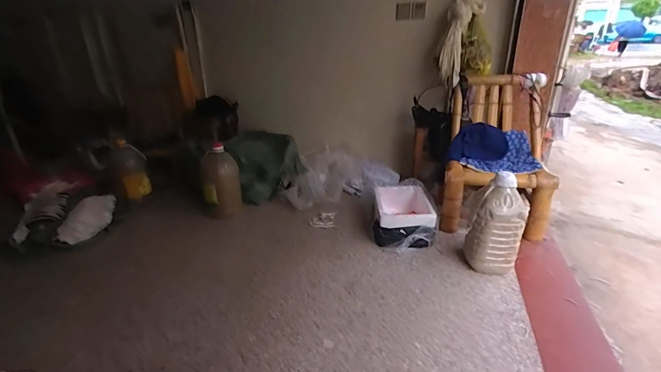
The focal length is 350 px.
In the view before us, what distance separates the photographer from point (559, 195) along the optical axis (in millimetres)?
2038

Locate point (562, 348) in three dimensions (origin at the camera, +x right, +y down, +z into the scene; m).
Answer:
(0.699, 0.489, 1.071)

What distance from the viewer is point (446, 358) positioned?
1058 millimetres

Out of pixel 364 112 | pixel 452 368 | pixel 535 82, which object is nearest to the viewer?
pixel 452 368

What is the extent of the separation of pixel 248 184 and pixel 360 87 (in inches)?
39.70

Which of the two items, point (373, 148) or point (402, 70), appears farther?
point (373, 148)

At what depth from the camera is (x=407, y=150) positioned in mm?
2309

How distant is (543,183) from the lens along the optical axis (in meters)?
1.494

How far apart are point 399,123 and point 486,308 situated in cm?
135.1

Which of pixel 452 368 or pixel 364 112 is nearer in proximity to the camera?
pixel 452 368

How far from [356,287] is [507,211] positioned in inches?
24.51

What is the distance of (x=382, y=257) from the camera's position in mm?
1499

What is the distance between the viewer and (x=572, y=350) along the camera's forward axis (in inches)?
41.68

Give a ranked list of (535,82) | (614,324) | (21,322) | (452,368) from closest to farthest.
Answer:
(452,368), (614,324), (21,322), (535,82)

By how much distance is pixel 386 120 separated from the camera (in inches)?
91.36

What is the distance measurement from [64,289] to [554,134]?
251.4 cm

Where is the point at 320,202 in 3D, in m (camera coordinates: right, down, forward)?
(-0.050, 0.084, 1.791)

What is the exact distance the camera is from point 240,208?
177.6 cm

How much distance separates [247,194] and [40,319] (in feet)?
3.150

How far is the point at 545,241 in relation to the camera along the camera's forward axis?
1.581m

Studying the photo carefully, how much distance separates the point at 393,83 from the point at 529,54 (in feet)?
2.462

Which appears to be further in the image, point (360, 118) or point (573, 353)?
point (360, 118)

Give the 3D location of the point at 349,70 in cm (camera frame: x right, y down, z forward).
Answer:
(12.3, -73.9, 224.0)
